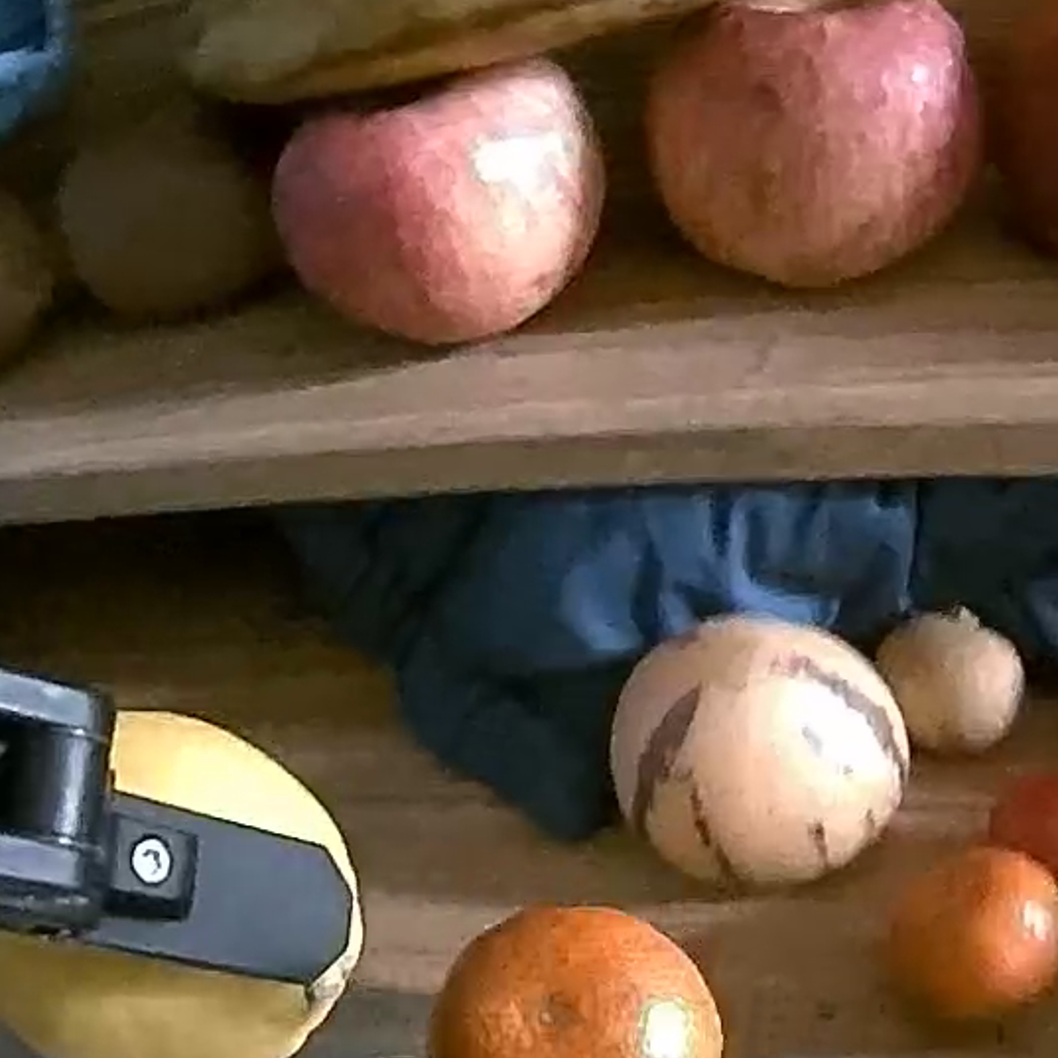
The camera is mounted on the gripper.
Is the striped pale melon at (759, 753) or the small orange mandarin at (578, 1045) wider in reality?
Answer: The striped pale melon
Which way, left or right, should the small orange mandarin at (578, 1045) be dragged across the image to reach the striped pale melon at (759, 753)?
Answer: Right
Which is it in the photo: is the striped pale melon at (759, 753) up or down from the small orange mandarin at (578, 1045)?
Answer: Up
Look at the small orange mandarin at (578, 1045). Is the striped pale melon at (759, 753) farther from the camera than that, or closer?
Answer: Farther
